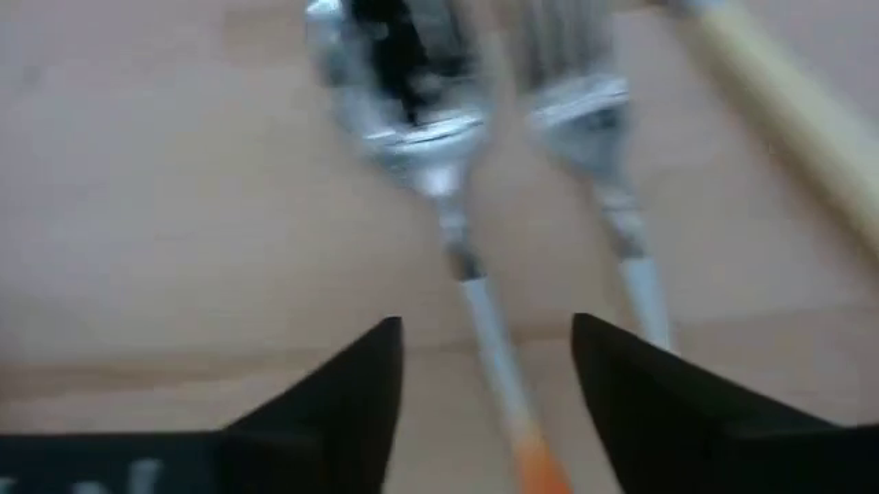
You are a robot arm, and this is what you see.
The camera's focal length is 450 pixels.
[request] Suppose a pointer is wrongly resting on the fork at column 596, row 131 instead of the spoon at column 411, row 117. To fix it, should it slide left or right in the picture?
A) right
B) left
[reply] B
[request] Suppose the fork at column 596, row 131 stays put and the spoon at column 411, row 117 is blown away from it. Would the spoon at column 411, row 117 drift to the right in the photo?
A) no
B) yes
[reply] A
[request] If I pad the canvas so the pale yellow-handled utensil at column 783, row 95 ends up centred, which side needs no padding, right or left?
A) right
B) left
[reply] B
